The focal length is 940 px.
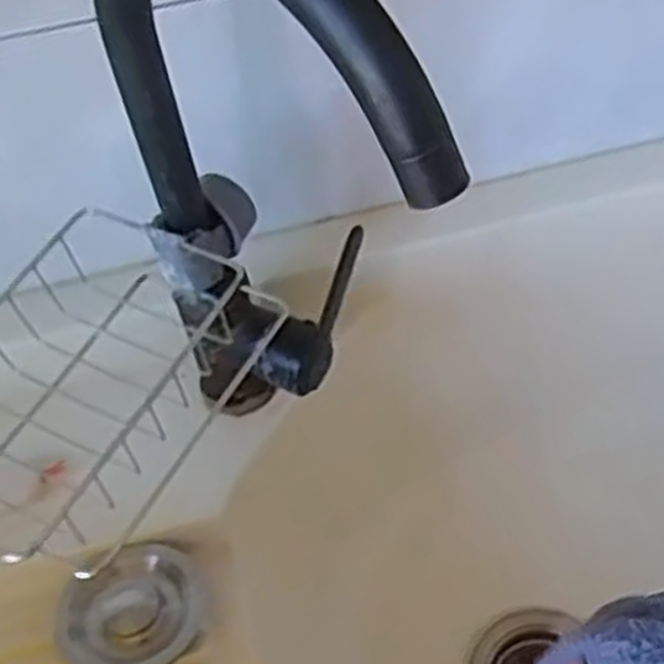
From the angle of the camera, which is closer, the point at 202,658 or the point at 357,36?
the point at 357,36

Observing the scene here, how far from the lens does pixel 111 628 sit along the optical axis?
20.85 inches

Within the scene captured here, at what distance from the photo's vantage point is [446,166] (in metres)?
0.31

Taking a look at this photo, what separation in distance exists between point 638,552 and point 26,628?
427mm

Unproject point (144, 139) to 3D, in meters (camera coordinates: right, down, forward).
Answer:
(-0.087, -0.089, 0.451)

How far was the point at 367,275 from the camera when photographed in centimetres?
62.4

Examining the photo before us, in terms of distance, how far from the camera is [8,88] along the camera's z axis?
528 millimetres

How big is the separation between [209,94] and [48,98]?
89 millimetres

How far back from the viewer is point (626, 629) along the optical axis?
37.0cm

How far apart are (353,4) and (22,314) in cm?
27.4

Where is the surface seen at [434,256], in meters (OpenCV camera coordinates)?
(0.070, -0.051, 0.643)

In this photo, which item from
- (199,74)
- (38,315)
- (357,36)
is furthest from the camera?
(199,74)

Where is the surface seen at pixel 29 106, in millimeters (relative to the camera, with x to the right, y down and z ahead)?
(-164, -122, 534)

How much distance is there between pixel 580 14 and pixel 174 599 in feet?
1.41

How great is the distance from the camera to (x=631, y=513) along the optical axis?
0.68 m

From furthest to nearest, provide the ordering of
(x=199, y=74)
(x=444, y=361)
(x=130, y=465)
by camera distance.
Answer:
(x=444, y=361)
(x=199, y=74)
(x=130, y=465)

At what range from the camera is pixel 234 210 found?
1.670ft

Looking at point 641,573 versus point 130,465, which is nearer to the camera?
point 130,465

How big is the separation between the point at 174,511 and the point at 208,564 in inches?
1.50

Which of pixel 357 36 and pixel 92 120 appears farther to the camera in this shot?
pixel 92 120

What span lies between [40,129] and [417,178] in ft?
0.99

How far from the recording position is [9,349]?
1.606 ft

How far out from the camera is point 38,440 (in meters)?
0.47
